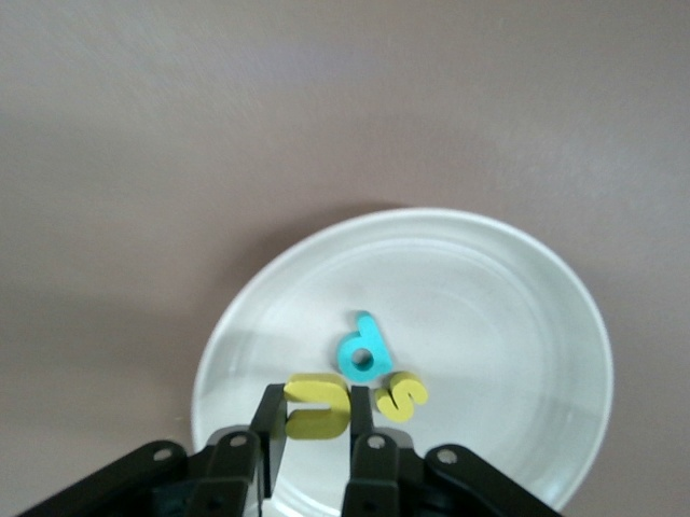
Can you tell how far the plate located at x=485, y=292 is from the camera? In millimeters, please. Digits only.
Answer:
201
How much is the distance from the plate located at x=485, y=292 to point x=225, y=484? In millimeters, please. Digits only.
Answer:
146
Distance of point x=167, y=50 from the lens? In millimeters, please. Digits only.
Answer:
171
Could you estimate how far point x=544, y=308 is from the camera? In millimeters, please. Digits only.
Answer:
200
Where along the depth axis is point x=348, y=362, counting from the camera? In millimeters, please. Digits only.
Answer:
196
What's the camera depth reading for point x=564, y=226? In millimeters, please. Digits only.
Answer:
207
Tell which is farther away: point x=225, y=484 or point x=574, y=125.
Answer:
point x=574, y=125
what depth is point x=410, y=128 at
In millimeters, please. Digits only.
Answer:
188
